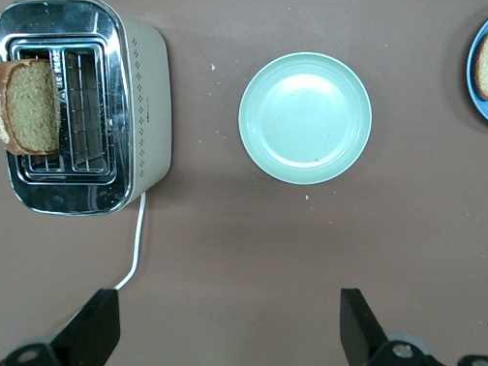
### Where along the depth axis is the toaster at (x=140, y=103), counting from the camera? No need to be exact.
453 mm.

### If I want the fingers aimed exactly at the toaster at (x=140, y=103), how do I shift them without going forward? No need to be exact.
Left: 128 mm, up: 98 mm.

